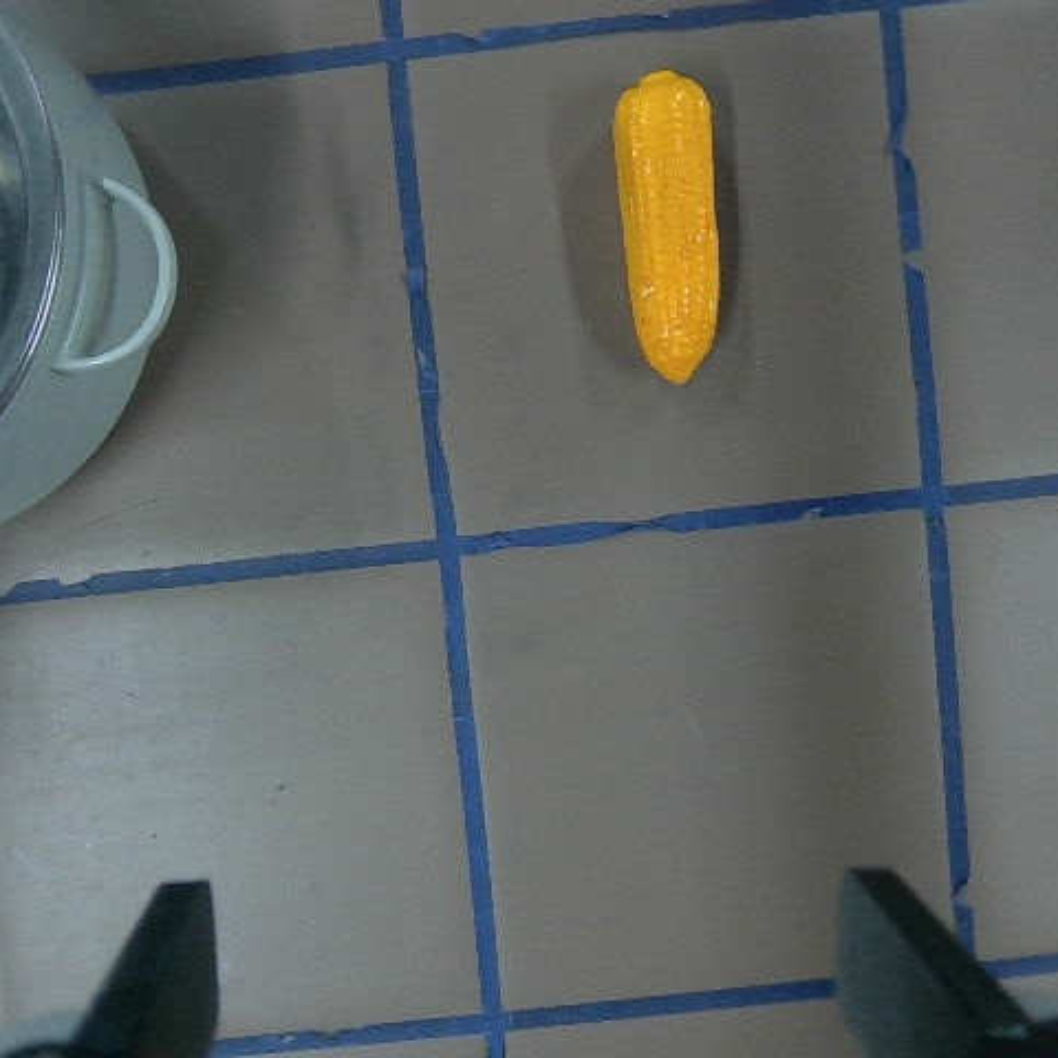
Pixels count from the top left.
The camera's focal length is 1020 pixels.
Query: What's the corn at pixel [671, 223]'s width?
a. 4.3 cm
b. 2.5 cm
Result: a
Query: What's the z-distance of the corn at pixel [671, 223] from the camera?
a. 45.6 cm
b. 80.2 cm
Result: a
Query: How much length does the corn at pixel [671, 223] have?
a. 13.8 cm
b. 6.8 cm
Result: a
